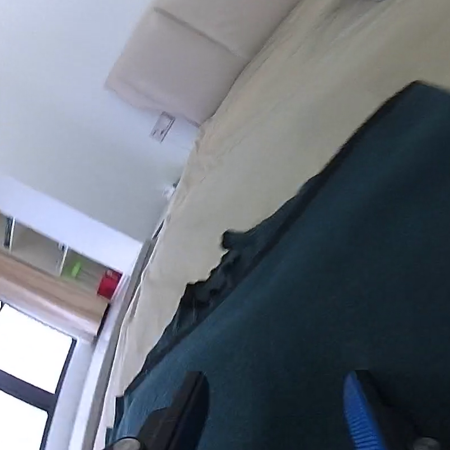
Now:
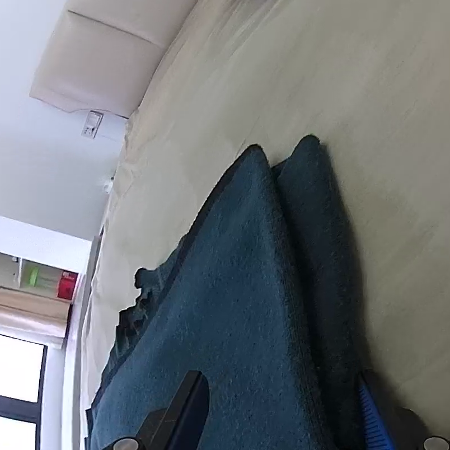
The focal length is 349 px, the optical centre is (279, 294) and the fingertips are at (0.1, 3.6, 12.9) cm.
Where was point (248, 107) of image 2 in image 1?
[393, 64]
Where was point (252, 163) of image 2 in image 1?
[424, 90]
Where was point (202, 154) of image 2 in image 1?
[329, 110]
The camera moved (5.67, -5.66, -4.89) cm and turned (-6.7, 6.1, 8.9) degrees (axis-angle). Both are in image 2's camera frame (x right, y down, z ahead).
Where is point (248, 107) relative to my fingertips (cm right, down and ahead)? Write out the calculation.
Same point in image 1: (393, 64)
Lens distortion: too large to triangulate
Depth ≈ 23.4 cm
Right of the camera ≈ -2.3 cm
Down from the camera ≈ -14.0 cm
Offset = (right, down, depth) - fingertips = (-2.3, -14.0, 23.4) - (0.1, 3.6, 12.9) = (-2.4, -17.6, 10.5) cm
Between the fingers? no
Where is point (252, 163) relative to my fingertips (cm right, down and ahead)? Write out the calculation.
Same point in image 1: (424, 90)
Lens distortion: too large to triangulate
Depth ≈ 18.5 cm
Right of the camera ≈ -1.5 cm
Down from the camera ≈ -7.3 cm
Offset = (right, down, depth) - fingertips = (-1.5, -7.3, 18.5) - (0.1, 3.6, 12.9) = (-1.6, -10.9, 5.6) cm
Between the fingers? no
